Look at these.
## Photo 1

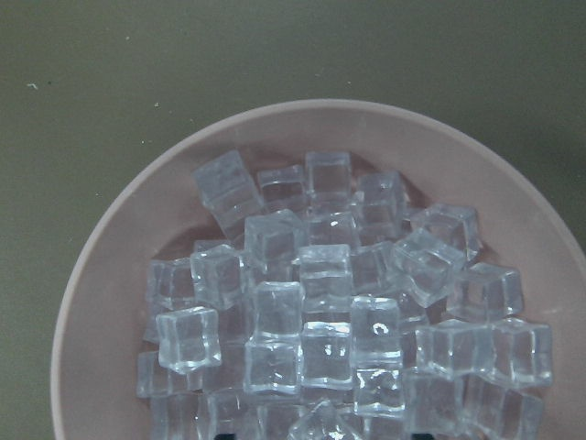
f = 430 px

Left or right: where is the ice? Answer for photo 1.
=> Left.
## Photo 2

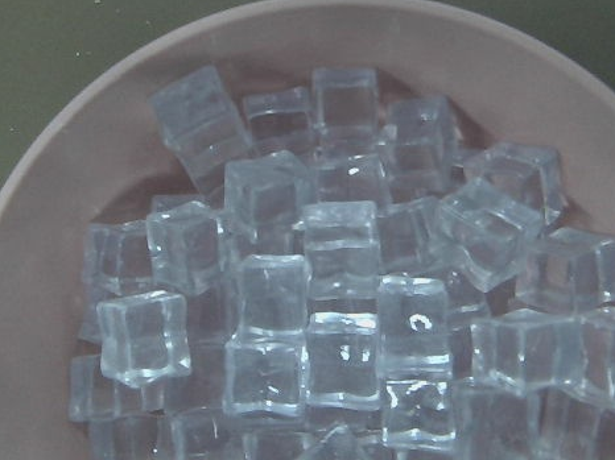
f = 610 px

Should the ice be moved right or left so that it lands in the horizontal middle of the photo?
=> Right.
